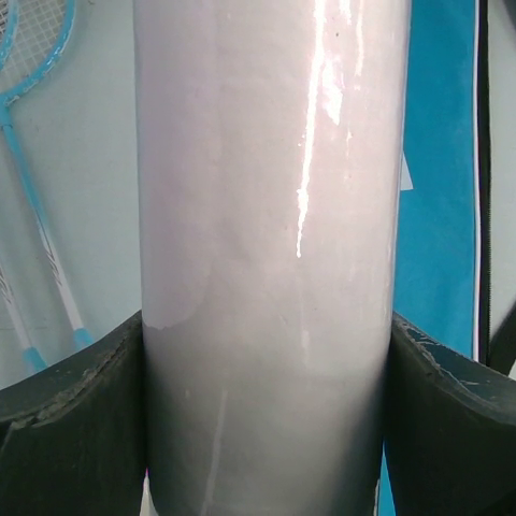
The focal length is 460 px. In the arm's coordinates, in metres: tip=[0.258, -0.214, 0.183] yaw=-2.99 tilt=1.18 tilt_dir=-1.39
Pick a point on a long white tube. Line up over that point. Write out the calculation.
Long white tube: at (272, 77)
Where the gripper would land: (268, 314)
Error right in the picture ≈ 0.008 m
Error up in the picture ≈ 0.027 m
Picture right, in the arm's axes = (cos(yaw), sin(yaw)) = (cos(-2.99), sin(-2.99)) = (-0.989, -0.151)
Picture up, in the arm's axes = (-sin(yaw), cos(yaw)) = (0.151, -0.989)
Move = error right × picture right + error up × picture up = 0.008 × (-0.989, -0.151) + 0.027 × (0.151, -0.989) = (-0.004, -0.028) m
New position = tip + move = (0.258, -0.214) + (-0.004, -0.028) = (0.254, -0.242) m
Length of the move = √((-0.004)² + (-0.028)²) = 0.028 m
Lined up already (within 0.02 m)? 0.028 ≥ 0.02, so no
